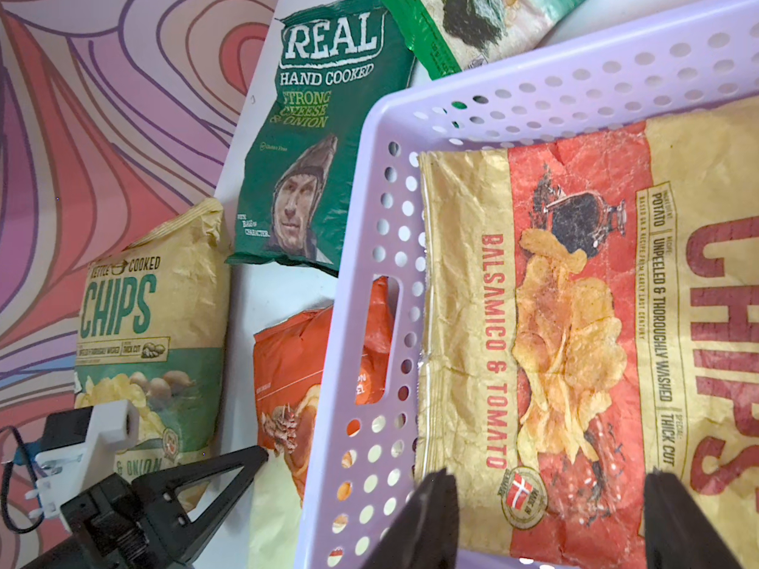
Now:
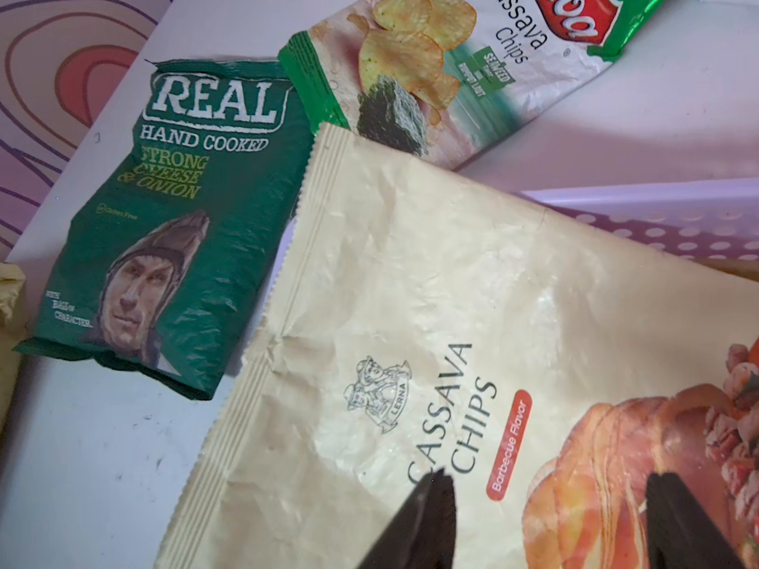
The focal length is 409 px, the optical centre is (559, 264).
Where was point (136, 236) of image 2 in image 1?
[288, 163]
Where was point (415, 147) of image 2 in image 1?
[496, 32]
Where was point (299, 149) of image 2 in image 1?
[398, 65]
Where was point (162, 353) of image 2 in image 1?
[317, 248]
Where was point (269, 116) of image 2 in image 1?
[371, 42]
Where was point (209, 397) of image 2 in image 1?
hidden
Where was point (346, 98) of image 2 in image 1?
[431, 1]
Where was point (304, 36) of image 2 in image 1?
out of view
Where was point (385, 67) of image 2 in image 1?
out of view
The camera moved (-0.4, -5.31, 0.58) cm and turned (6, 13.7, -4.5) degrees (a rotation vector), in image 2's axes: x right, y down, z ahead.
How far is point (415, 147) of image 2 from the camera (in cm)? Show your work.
In image 1: (496, 32)
Lens distortion: small, but non-square pixels can throw off triangulation
Depth: about 27.7 cm
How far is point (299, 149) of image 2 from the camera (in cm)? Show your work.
In image 1: (398, 65)
Lens distortion: small, but non-square pixels can throw off triangulation
Depth: about 31.3 cm
